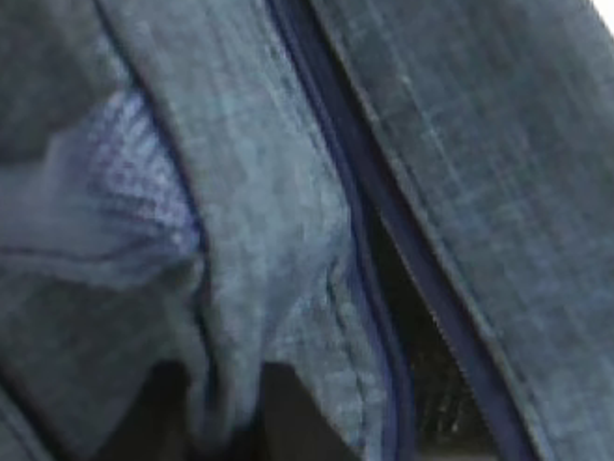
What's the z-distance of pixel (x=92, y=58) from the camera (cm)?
10.7 cm.

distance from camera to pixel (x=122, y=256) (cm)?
10.6 cm.

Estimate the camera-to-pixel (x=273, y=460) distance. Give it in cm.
9.0 cm.

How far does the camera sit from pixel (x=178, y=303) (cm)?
10.6 cm.

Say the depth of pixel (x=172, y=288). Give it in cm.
10.6 cm.

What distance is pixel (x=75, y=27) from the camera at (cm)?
10.8 cm.

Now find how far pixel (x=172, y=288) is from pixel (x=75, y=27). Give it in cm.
3.4 cm.

